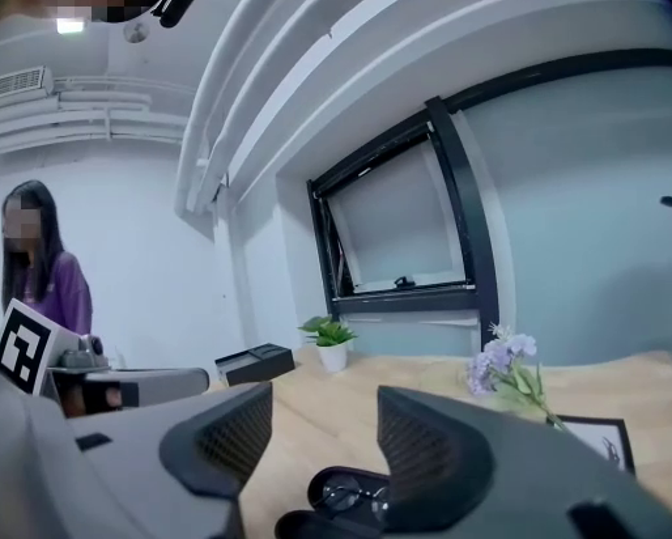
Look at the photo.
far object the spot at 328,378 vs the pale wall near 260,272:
the pale wall near 260,272
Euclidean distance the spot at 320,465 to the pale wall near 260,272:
134 cm
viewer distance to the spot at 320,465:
24 cm
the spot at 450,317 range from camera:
83 cm
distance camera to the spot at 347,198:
133 cm
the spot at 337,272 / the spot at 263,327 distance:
76 cm
